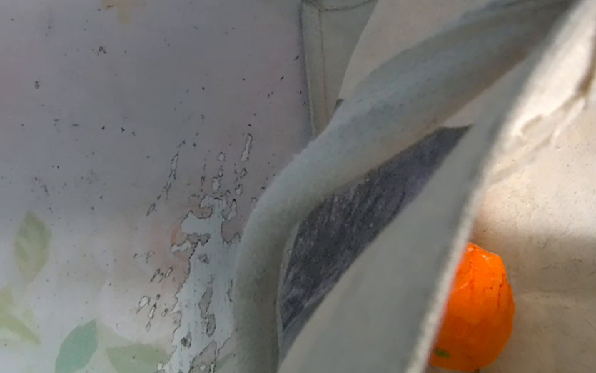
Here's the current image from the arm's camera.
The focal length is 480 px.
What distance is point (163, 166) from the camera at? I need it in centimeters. 27.3 cm.
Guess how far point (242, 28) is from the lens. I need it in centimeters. 29.9 cm.
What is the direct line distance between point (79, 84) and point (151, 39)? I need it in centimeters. 4.6 cm.
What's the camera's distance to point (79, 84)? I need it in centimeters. 26.6 cm.
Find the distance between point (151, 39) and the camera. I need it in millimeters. 281 mm.
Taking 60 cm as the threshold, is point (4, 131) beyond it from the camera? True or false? False.
